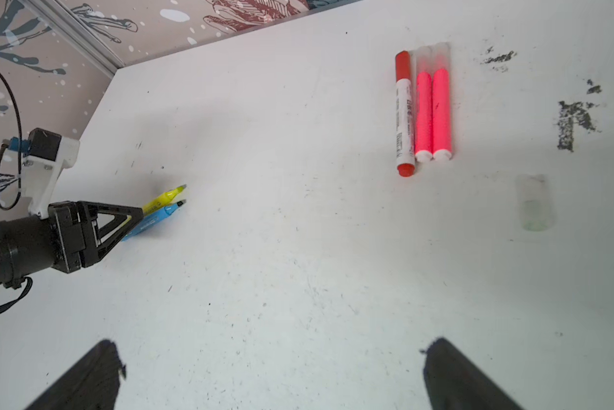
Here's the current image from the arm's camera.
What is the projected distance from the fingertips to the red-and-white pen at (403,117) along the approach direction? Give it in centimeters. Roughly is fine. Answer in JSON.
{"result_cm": 26}
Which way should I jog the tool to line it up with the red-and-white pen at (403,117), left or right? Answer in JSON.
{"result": "right"}
